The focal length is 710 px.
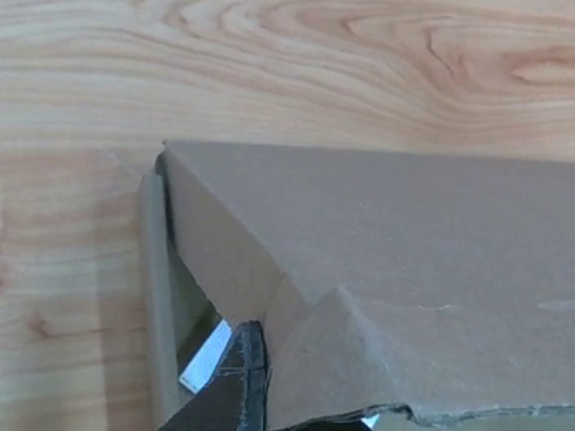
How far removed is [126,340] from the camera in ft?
0.739

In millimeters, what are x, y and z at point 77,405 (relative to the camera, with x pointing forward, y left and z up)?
(213, 65, -59)

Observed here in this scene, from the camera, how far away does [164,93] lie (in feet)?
0.850

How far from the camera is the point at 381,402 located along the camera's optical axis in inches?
3.43

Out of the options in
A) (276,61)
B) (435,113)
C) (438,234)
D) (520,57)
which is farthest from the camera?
(520,57)

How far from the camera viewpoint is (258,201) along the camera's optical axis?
0.618 feet

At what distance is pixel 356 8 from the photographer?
0.306 m

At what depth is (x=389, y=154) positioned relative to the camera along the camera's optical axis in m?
0.284

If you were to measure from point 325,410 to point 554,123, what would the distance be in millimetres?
272

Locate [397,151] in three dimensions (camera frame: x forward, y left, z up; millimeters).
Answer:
(290, -45, 26)

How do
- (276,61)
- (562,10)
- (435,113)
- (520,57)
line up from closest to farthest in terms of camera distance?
(276,61), (435,113), (520,57), (562,10)

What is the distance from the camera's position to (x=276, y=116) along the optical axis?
0.274 m

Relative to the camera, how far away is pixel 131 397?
0.220 m

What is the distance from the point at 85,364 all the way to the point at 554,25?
0.271m

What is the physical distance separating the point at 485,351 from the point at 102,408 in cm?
14.6

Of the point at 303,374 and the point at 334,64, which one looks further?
the point at 334,64

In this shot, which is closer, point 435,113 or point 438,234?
point 438,234

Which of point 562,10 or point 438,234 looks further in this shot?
point 562,10

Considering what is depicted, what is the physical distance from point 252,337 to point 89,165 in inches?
5.09

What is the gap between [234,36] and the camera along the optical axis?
27.8cm

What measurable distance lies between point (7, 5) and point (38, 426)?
0.144 meters

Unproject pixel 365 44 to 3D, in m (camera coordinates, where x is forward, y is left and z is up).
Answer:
(0.301, -0.032, 0.071)

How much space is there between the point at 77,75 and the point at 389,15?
139 millimetres
